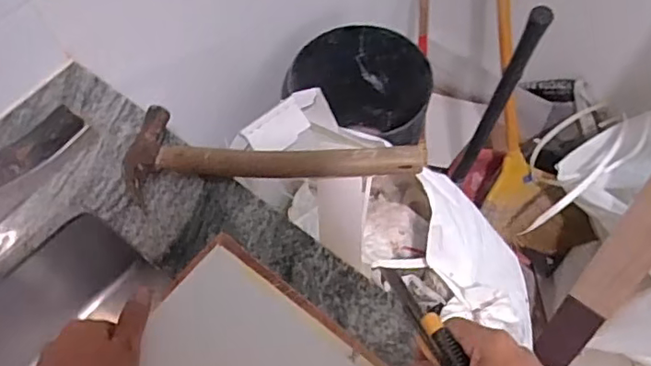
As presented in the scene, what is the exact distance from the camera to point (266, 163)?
0.567m

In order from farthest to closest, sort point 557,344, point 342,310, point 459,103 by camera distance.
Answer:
point 459,103 > point 557,344 > point 342,310

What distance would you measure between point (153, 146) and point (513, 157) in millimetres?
836

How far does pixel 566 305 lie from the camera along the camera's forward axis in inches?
46.13

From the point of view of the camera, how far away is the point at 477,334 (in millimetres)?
400

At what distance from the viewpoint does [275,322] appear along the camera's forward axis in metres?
0.536

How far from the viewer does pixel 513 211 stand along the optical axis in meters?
1.241

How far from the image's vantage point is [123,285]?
2.462ft

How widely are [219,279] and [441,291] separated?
377 millimetres

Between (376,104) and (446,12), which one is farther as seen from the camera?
(446,12)

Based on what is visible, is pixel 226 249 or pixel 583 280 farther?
pixel 583 280

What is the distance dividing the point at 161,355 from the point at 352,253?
0.240 metres

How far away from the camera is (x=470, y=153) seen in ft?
3.852

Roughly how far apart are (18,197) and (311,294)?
30.2 cm

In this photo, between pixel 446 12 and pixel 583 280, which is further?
pixel 446 12

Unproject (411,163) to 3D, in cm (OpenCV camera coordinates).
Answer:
(8.1, -1.9, 55.2)

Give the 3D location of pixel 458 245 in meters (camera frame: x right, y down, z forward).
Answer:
(0.175, 0.082, 0.772)

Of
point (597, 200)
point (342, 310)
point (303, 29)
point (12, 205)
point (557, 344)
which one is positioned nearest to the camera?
point (342, 310)

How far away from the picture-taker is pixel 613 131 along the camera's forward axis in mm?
1077

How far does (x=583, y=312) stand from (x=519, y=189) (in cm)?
27.0

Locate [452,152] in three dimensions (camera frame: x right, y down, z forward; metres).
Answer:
(0.291, -0.071, 1.338)

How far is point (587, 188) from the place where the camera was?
1017 millimetres

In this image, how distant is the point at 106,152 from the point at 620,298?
2.972 feet
